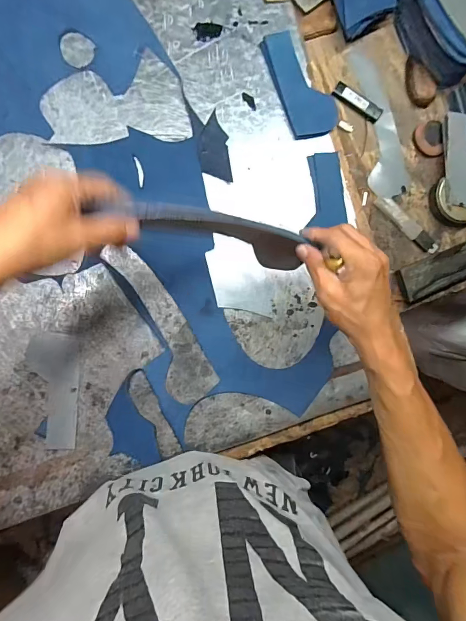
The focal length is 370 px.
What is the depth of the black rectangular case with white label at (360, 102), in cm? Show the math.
Edges: (335, 86), (380, 117)
True size ~ 8.1 cm
Size in pixels = sqrt((380 - 335)**2 + (117 - 86)**2) = 55 px
Distance from the camera = focal length * true size / size in pixels = 370 * 8.1 / 55 = 54.5 cm
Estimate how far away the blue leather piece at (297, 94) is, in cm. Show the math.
Edges: (281, 32), (321, 136)
True size ~ 15.4 cm
Size in pixels = sqrt((321 - 281)**2 + (136 - 32)**2) = 111 px
Distance from the camera = focal length * true size / size in pixels = 370 * 15.4 / 111 = 51.3 cm
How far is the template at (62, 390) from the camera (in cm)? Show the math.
Edges: (52, 332), (52, 449)
True size ~ 14.9 cm
Size in pixels = 449 - 332 = 117 px
Distance from the camera = focal length * true size / size in pixels = 370 * 14.9 / 117 = 47.1 cm
